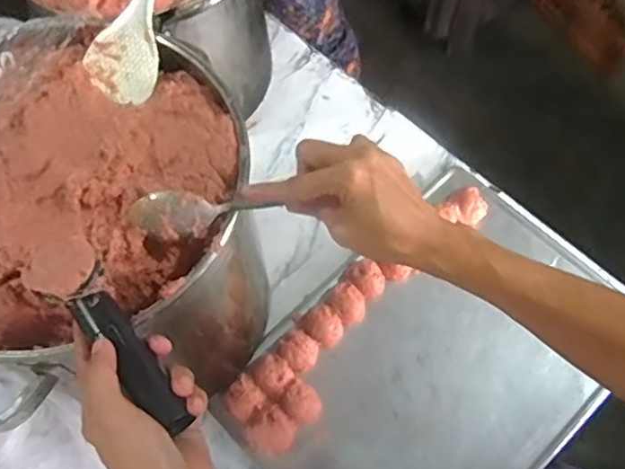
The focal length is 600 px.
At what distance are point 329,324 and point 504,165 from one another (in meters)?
1.14

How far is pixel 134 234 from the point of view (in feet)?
1.50

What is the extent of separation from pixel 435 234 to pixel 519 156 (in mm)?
1369

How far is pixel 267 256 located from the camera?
0.78m

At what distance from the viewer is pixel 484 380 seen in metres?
0.69

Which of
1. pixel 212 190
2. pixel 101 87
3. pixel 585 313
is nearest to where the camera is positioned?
pixel 585 313

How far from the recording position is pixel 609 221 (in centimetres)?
156.6

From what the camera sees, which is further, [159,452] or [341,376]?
[341,376]

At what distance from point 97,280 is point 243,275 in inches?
9.70

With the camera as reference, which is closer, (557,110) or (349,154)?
(349,154)

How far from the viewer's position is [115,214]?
46.3 centimetres

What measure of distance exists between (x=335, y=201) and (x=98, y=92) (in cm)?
23.0

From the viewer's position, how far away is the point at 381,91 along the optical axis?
1.82 metres

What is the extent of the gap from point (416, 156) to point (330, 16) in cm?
52.8

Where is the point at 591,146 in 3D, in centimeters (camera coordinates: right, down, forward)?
(75.2, -23.2, 161.6)

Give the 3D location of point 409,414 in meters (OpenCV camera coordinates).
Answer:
(0.112, 0.209, 0.669)

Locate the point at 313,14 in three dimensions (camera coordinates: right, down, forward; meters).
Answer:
(0.005, -0.412, 1.196)

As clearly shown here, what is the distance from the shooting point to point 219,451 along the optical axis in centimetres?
67.2

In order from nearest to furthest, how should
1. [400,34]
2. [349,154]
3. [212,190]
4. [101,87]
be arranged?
[349,154] < [212,190] < [101,87] < [400,34]

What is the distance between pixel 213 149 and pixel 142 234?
0.286 ft

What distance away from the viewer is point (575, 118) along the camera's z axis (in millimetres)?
1642

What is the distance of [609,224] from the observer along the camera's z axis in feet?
5.14
